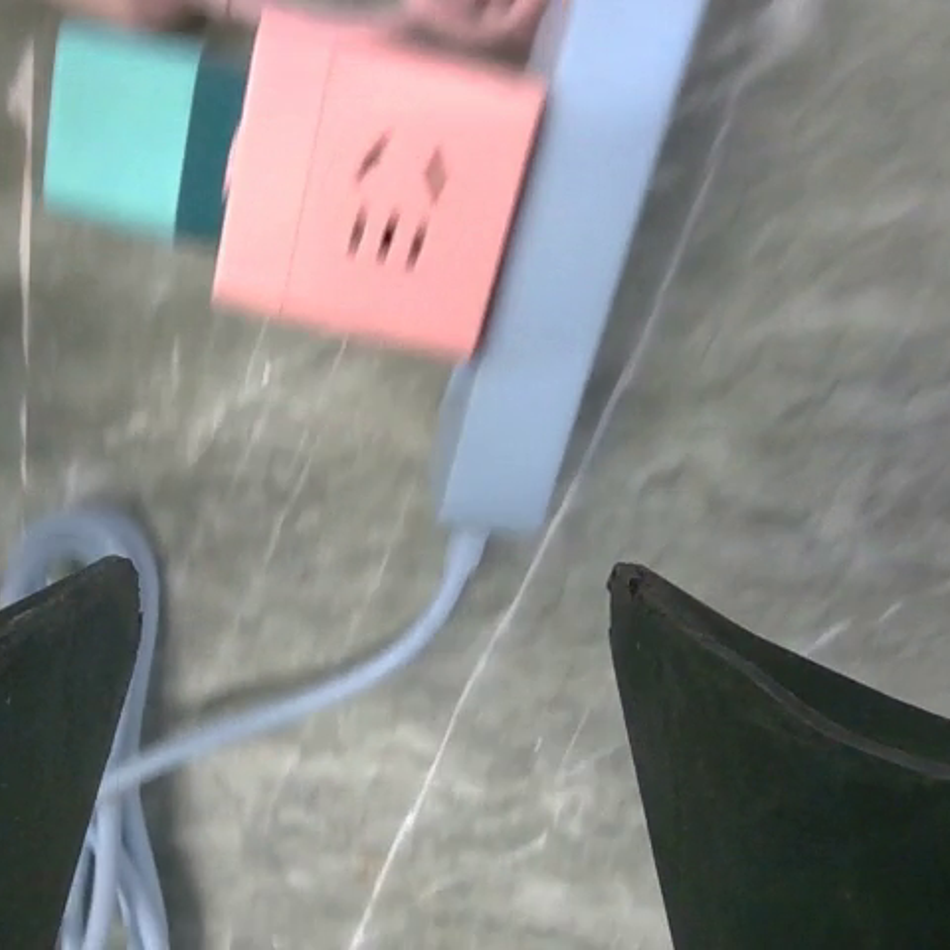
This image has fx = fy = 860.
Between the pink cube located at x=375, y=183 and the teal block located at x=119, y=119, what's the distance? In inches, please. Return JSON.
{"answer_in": 2.5}
